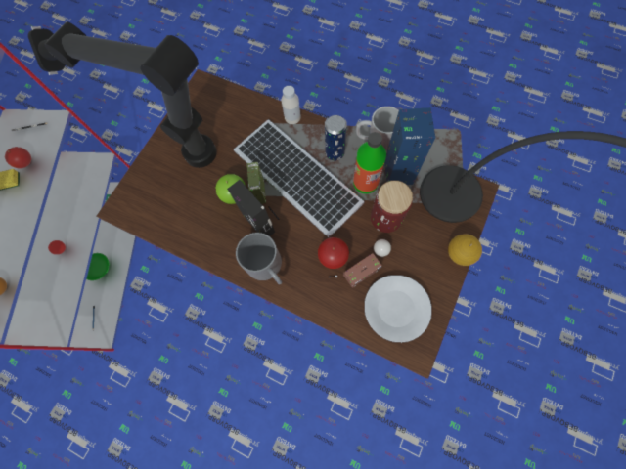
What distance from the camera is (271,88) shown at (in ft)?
7.27

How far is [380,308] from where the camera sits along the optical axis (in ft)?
2.87

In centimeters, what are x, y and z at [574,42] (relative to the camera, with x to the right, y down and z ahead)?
(155.7, -114.4, 222.8)

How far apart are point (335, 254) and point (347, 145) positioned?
1.097 ft

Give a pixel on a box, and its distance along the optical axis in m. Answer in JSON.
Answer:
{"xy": [409, 145], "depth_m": 0.786}

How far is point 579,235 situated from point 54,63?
7.340 feet

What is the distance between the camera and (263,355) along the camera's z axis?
1748 mm

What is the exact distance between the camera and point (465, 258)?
84.8cm

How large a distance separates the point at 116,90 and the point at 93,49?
173.8cm

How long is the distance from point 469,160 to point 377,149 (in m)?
1.42

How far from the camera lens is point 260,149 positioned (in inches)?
39.57

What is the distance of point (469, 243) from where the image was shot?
0.85 meters

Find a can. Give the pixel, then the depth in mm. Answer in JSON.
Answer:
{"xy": [335, 137], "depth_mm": 892}

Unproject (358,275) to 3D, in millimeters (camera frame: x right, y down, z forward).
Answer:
(105, 94, 867)

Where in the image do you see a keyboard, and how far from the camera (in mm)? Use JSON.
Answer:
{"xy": [299, 178], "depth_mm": 973}

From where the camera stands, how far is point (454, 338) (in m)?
1.74

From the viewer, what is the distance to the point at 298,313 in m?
0.88

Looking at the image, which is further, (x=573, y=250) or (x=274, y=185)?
(x=573, y=250)

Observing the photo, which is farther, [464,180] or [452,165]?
[452,165]

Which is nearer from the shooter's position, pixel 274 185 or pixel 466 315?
pixel 274 185
